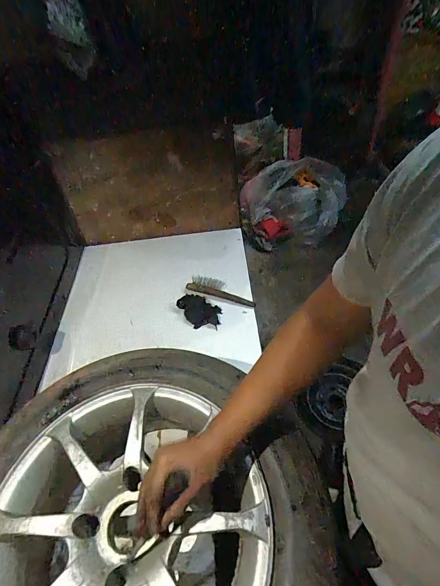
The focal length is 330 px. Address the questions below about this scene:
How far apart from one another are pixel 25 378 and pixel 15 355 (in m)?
0.06

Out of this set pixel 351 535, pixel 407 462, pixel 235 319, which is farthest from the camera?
pixel 235 319

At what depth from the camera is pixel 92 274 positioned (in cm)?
94.3

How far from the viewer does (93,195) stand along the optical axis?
956mm

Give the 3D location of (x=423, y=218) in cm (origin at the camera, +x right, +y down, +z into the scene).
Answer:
(15.0, -5.5, 23.9)

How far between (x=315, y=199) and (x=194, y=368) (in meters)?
1.47

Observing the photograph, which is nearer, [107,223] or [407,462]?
[407,462]

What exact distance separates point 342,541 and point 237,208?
5.292 ft

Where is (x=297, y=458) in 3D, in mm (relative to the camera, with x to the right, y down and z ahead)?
(109, 234, 460)

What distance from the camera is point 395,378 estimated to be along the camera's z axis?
9.74 inches

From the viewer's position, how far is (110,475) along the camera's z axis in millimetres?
491

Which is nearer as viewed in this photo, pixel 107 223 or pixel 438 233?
pixel 438 233

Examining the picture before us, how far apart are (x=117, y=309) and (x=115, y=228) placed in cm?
32.3

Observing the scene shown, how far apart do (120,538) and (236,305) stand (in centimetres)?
55.3

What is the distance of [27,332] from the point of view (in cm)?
83.2

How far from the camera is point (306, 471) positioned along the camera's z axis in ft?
1.47

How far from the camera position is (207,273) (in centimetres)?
97.6

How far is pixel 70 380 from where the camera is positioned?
0.59m

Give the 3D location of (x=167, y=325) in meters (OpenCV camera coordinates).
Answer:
(-0.142, 0.087, 0.880)

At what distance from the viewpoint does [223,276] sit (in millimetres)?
966

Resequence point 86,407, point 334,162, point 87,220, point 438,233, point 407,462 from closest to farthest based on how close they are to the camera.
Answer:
1. point 438,233
2. point 407,462
3. point 86,407
4. point 87,220
5. point 334,162

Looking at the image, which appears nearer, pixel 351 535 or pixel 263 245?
pixel 351 535

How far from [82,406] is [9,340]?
384 millimetres
